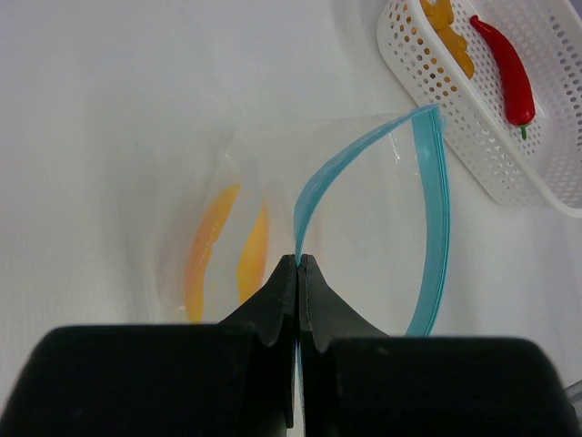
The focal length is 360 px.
Compare the depth of the point at (299, 115) and the point at (478, 26); which is closer to the camera? Answer in a sentence.
Between the point at (299, 115) and the point at (478, 26), the one closer to the camera is the point at (299, 115).

Which of these two is further from the camera: the point at (58, 304), the point at (204, 61)? Answer in a sentence.
Between the point at (58, 304) and the point at (204, 61), the object deeper in the scene is the point at (204, 61).

Which of these is closer to the viewer: the point at (532, 25) or the point at (468, 147)? Answer in a sentence.
The point at (532, 25) and the point at (468, 147) differ in depth, and the closer of them is the point at (468, 147).

